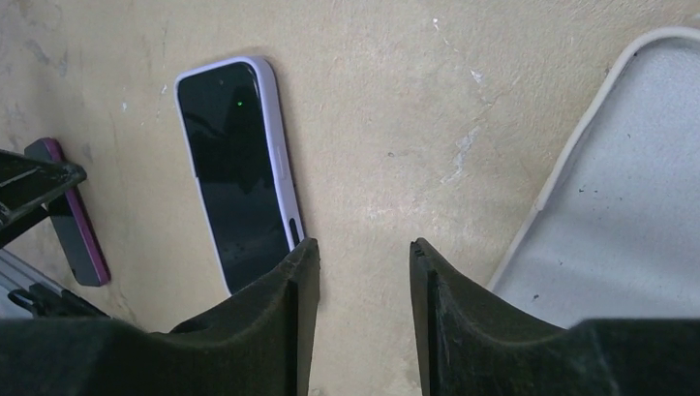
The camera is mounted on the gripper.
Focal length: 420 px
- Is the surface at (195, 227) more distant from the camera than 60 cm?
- no
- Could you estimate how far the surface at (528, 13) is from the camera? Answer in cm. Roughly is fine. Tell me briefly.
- In this image, the depth of the surface at (528, 13) is roughly 15 cm.
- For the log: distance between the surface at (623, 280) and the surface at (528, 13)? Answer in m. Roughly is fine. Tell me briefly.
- Between the surface at (623, 280) and the surface at (528, 13), the distance is 0.11 m.
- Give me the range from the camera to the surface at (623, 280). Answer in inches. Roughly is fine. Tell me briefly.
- Seen from the camera, the surface at (623, 280) lies at a depth of 6 in.
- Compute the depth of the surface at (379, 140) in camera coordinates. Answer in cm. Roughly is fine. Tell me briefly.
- The camera is separated from the surface at (379, 140) by 20 cm.
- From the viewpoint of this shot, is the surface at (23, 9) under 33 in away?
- yes
